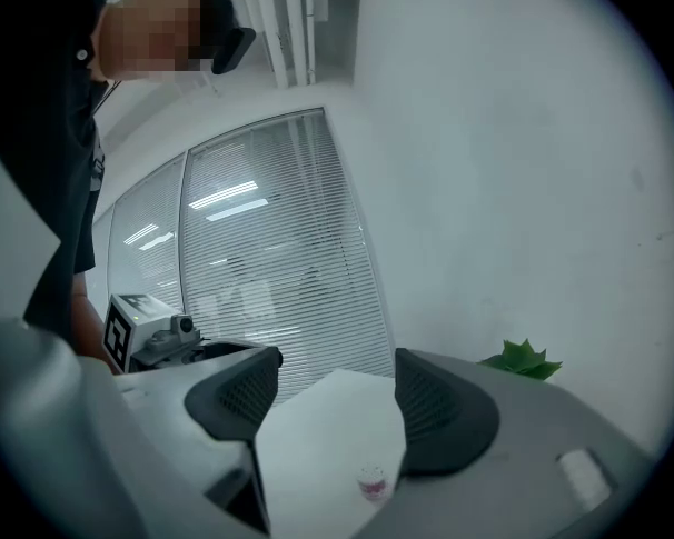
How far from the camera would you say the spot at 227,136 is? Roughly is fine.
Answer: 90 centimetres
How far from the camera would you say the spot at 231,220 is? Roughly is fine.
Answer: 85 centimetres
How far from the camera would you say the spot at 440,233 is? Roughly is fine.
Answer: 69 centimetres
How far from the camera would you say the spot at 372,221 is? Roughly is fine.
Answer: 84 centimetres
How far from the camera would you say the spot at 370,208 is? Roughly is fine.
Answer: 84 centimetres
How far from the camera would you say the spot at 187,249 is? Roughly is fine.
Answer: 82 centimetres
